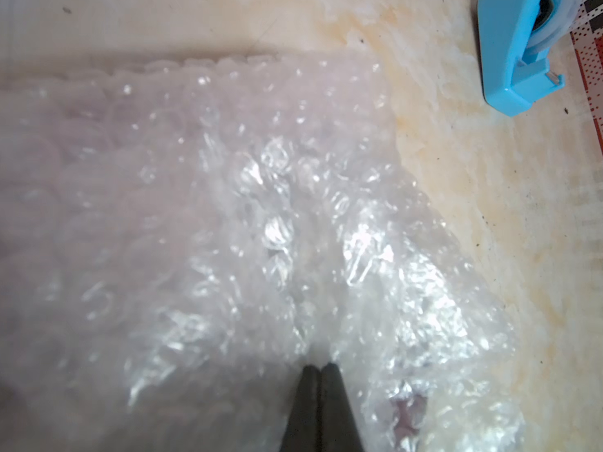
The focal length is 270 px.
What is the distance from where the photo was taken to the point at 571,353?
0.773 feet

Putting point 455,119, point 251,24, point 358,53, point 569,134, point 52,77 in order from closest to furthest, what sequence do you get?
point 52,77, point 251,24, point 358,53, point 455,119, point 569,134

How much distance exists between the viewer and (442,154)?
0.588 ft

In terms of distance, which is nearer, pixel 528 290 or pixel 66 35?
pixel 66 35

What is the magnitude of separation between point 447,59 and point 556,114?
0.749 ft

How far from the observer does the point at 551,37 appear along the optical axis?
203 mm

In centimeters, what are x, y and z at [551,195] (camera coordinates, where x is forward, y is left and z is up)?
(26.5, -25.4, 2.9)

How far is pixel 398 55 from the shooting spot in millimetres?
170

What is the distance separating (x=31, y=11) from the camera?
0.084 metres

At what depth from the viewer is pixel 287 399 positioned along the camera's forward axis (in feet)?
0.314

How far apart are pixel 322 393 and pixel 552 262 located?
28.4 cm

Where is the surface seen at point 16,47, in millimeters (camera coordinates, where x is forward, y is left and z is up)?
(81, 79, 47)

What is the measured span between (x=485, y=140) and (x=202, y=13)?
0.704 ft

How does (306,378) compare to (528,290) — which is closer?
(306,378)

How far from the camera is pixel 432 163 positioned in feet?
0.564

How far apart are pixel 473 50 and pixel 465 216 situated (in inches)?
5.74

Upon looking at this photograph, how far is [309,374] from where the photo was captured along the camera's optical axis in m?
0.086
